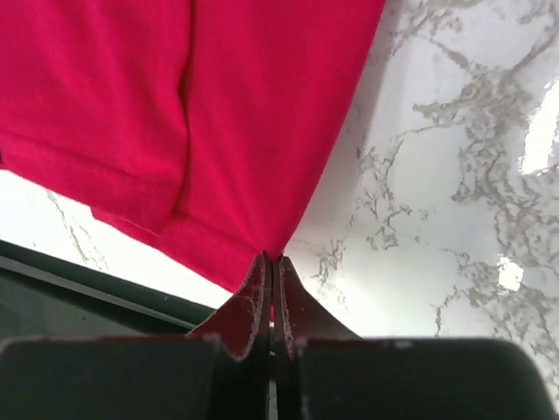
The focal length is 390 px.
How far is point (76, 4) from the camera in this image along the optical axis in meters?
0.173

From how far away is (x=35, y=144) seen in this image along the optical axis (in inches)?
7.69

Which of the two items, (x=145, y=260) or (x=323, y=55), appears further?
(x=145, y=260)

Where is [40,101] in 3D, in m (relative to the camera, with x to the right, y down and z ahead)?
(-0.118, -0.053, 0.191)

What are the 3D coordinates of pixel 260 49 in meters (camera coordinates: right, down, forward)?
(-0.007, -0.059, 0.144)

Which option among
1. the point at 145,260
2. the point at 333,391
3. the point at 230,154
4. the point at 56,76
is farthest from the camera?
the point at 145,260

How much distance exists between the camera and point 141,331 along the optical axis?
25.4cm

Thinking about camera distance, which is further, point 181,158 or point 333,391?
point 181,158

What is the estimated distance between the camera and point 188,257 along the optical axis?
7.25 inches

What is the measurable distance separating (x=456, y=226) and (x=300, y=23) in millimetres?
91

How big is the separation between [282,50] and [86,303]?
23.1 centimetres

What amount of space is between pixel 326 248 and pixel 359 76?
0.237 feet

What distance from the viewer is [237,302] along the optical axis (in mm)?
98

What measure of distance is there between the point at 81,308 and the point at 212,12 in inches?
9.00

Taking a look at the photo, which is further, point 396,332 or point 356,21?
point 396,332

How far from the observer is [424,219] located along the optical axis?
0.479 feet

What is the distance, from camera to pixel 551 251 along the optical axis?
13.0cm

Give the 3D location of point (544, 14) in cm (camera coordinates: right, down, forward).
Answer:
(7.5, -5.5, 11.0)

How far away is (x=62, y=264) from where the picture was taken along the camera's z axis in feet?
0.904

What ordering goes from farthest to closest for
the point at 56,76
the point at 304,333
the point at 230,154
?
the point at 56,76 → the point at 230,154 → the point at 304,333

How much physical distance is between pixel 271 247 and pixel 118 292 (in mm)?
147

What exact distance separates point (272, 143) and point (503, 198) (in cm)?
8.4

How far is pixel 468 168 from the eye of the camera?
133mm
